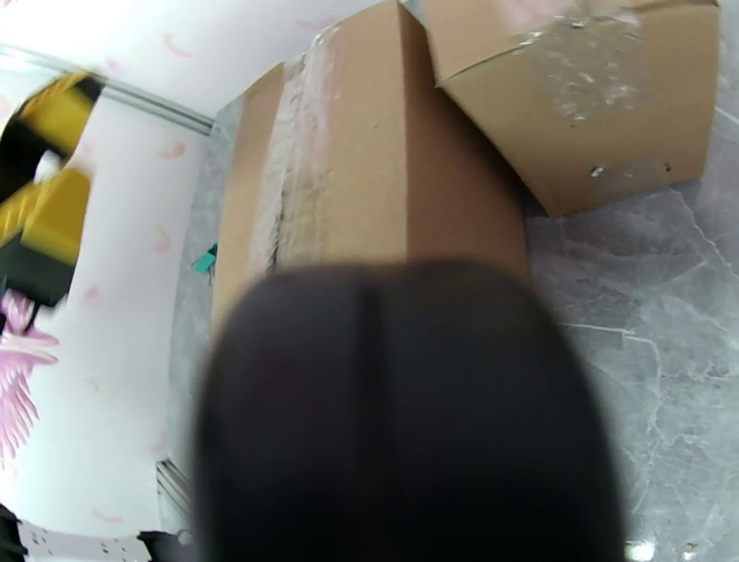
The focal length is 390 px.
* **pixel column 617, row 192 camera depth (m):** 0.216
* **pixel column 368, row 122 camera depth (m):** 0.157
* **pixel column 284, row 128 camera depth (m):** 0.194
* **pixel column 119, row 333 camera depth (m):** 0.603
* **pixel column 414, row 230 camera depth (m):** 0.147
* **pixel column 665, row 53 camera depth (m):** 0.095
